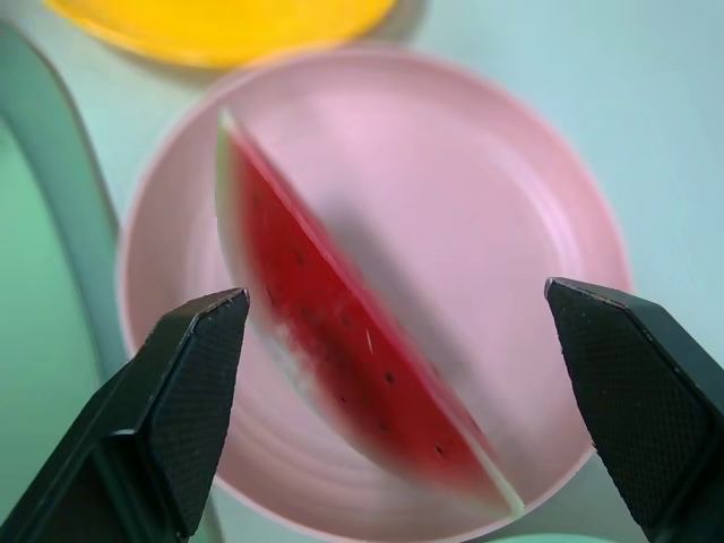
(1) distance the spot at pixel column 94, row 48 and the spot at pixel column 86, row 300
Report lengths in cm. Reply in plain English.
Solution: The actual distance between the spot at pixel column 94, row 48 and the spot at pixel column 86, row 300 is close to 12.6cm.
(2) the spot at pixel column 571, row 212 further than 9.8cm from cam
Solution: yes
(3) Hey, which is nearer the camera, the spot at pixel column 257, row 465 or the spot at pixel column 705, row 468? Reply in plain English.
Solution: For the spot at pixel column 257, row 465 versus the spot at pixel column 705, row 468, closer to the camera is the spot at pixel column 705, row 468.
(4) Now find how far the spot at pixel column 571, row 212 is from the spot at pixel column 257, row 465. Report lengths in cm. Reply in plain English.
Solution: The distance of the spot at pixel column 257, row 465 from the spot at pixel column 571, row 212 is about 17.7cm.
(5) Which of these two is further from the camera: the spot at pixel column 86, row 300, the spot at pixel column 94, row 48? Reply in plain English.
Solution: Of the spot at pixel column 86, row 300 and the spot at pixel column 94, row 48, the one farther from the camera is the spot at pixel column 94, row 48.
